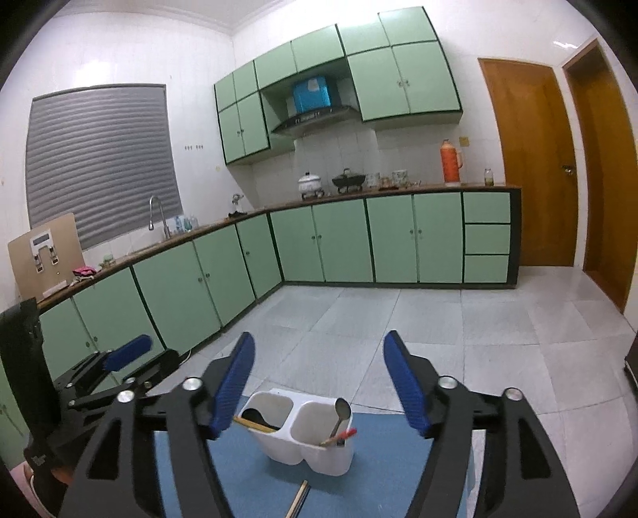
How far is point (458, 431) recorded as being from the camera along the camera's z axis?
0.193 feet

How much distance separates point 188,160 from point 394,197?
1914mm

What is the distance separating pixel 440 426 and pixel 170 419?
9.6cm

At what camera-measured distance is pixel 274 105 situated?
2083mm

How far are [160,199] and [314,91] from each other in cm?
167.7

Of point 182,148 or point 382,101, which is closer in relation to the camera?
point 382,101

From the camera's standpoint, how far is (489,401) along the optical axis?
0.235 ft

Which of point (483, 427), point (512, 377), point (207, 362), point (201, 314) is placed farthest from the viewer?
point (201, 314)

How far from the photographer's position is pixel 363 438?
0.339m

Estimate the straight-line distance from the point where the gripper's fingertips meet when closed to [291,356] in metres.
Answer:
1.343

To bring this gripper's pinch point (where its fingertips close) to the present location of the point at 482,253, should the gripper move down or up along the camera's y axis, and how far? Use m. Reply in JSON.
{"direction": "up", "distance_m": 0.169}

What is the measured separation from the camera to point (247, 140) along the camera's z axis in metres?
2.143

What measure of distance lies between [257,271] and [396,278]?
1.191 meters

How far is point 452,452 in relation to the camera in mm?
51

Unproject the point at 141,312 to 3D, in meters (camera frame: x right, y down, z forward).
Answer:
(-1.069, 0.247, 1.182)

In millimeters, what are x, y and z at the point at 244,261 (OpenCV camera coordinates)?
(-615, -87, 1973)

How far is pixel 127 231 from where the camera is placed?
4.901 feet

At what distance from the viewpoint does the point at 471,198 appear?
140.8 cm

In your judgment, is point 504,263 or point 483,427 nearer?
point 483,427

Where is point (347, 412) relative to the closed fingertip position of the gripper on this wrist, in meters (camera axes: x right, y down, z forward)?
(0.035, 0.139, 0.139)

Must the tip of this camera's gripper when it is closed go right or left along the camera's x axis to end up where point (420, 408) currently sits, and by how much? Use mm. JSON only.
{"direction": "right", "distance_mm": 38}

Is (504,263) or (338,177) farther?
(338,177)

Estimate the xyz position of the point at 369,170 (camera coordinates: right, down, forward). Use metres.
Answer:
(0.488, -0.966, 2.178)

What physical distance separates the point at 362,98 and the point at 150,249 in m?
1.863

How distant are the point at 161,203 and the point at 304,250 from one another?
1.326 metres

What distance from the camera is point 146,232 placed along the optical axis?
1649 mm

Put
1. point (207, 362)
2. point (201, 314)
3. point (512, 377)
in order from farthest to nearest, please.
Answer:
point (201, 314), point (207, 362), point (512, 377)
